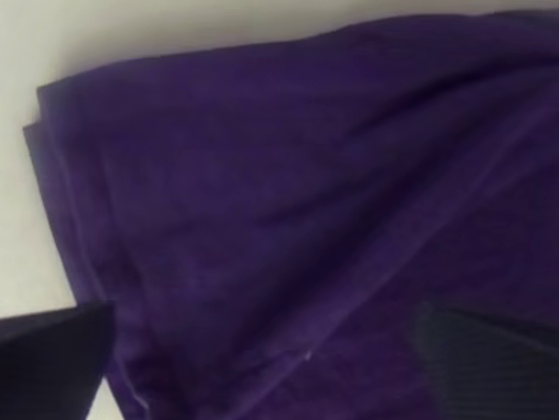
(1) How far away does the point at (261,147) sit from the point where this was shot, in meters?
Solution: 0.24 meters.
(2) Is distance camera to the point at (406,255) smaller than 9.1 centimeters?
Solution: Nope
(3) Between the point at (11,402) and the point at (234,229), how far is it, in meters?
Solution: Around 0.16 meters, point to point.
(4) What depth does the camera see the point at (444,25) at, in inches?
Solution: I'd estimate 12 inches.
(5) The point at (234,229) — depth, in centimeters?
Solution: Roughly 22 centimeters.
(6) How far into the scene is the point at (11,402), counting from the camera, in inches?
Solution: About 3 inches.
